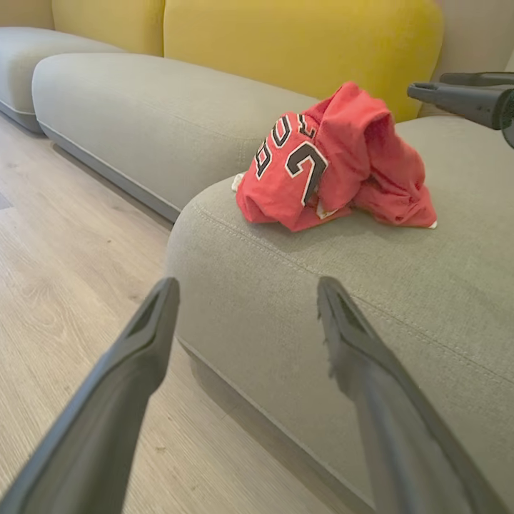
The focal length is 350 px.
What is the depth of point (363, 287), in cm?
34.8
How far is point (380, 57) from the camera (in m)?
1.024
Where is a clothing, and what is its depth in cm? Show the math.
Pixel: (335, 164)
Opposite edges: (252, 159), (417, 154)
Size in pixels = √((417 − 252)² + (159 − 154)²) = 165 px
Actual size ≈ 18.2 cm
Distance = focal length × actual size / size in pixels = 350 × 18.2 / 165 = 38.6 cm
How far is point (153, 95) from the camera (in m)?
0.917
